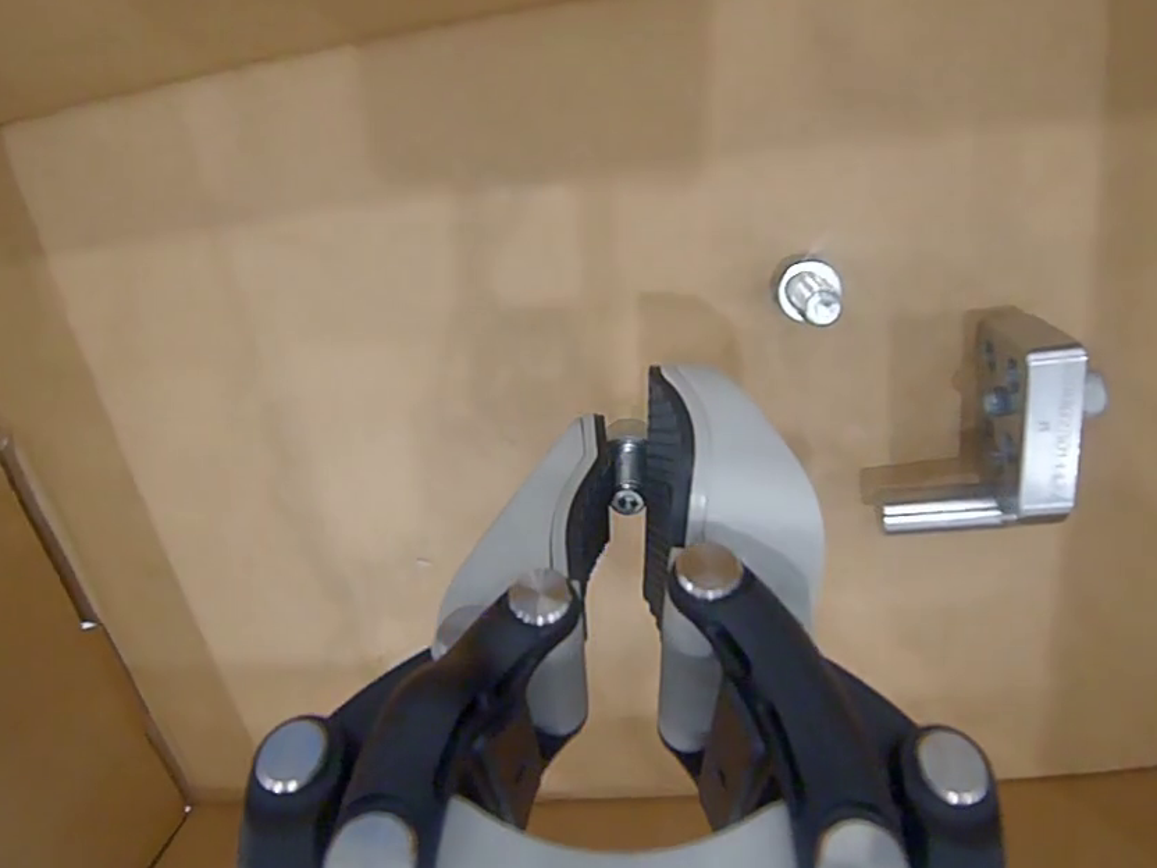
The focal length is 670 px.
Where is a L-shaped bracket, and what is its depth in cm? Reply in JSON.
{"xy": [1017, 441], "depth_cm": 12.4}
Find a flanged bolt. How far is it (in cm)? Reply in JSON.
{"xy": [811, 287], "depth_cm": 12.8}
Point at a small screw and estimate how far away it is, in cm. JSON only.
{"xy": [627, 477], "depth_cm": 12.2}
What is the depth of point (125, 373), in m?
0.151
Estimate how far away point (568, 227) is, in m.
0.134
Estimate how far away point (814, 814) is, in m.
0.062
